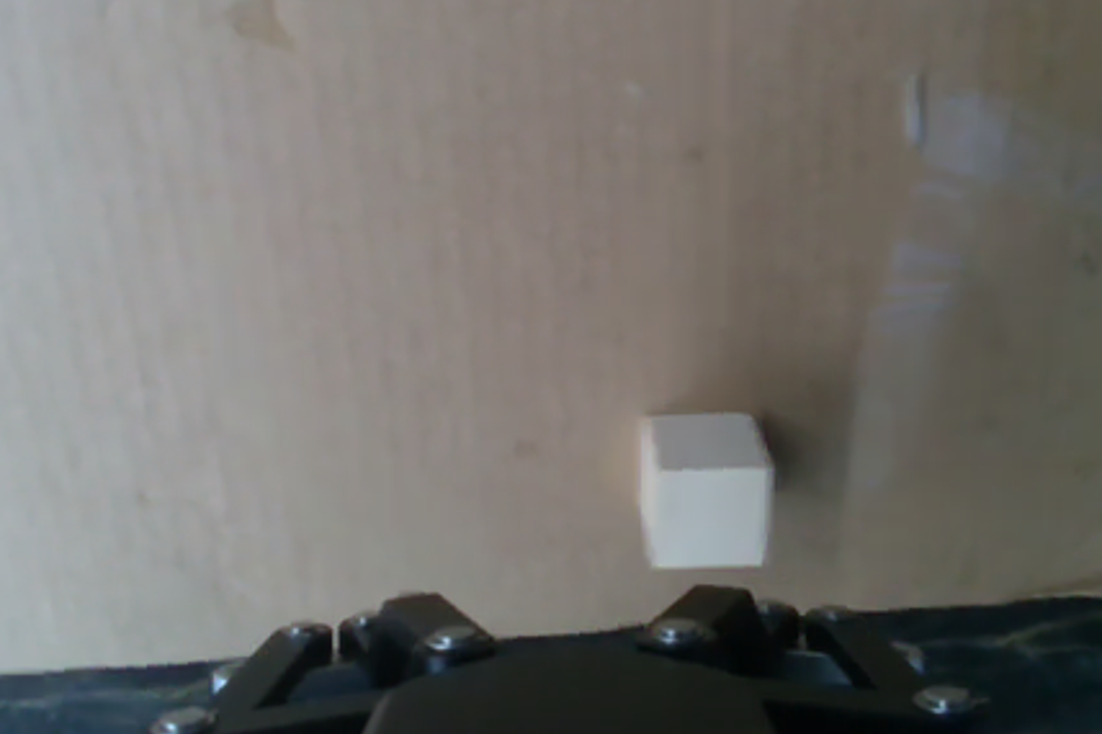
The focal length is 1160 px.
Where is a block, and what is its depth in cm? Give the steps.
Location: (709, 467)
Edge pixels: (705, 415), (705, 567)
Span in the image = 567 − 415 = 152 px
Real span ≈ 4.0 cm
Distance = focal length × real span / span in the image = 1160 × 4.0 / 152 = 30.5 cm
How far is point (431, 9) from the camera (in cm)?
27.9
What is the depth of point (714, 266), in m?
0.307
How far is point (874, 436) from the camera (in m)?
0.330
